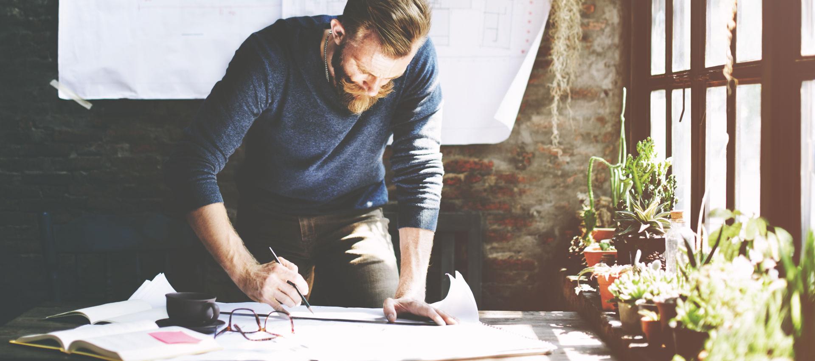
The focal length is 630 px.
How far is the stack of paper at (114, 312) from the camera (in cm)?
161.6
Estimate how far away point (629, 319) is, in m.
1.516
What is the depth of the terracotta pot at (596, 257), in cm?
242.6
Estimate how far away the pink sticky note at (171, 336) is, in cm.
135.9
